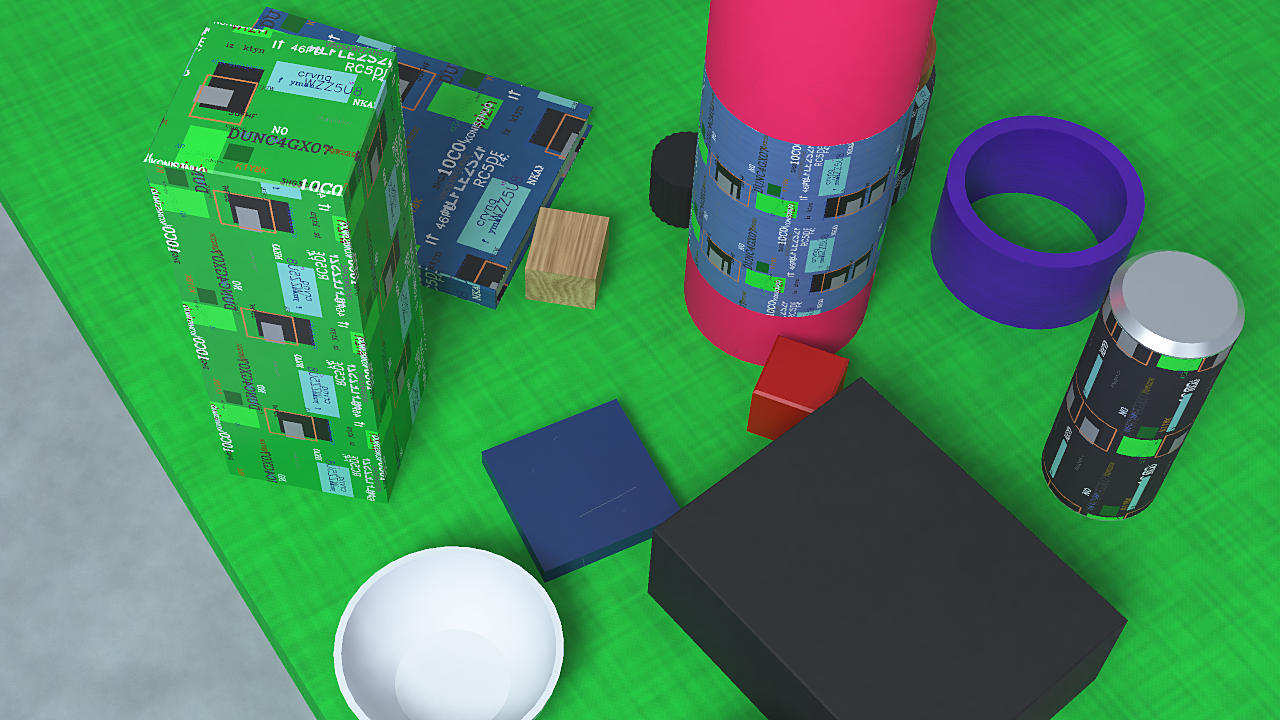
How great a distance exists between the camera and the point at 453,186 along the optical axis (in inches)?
35.51

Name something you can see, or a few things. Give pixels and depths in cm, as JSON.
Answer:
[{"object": "block", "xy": [567, 258], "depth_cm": 86.8}]

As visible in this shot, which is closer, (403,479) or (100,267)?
(403,479)

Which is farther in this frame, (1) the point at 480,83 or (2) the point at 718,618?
(1) the point at 480,83

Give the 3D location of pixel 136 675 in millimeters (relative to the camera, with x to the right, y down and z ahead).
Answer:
(-417, 261, 1546)

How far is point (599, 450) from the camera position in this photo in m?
0.825

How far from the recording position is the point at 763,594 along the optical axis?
2.414 feet

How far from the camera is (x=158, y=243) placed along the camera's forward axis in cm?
89.4

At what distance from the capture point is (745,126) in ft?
2.443

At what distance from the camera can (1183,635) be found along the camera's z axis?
2.607 ft

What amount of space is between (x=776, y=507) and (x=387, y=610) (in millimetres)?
165

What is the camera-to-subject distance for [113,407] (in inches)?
66.72

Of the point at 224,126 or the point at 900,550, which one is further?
the point at 900,550

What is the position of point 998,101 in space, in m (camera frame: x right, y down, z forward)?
(0.186, -0.134, 0.967)

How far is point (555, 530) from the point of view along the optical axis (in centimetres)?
80.1

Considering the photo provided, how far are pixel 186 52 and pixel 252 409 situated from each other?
274 mm

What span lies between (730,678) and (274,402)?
0.220m

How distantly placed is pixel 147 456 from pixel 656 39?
85.6 cm
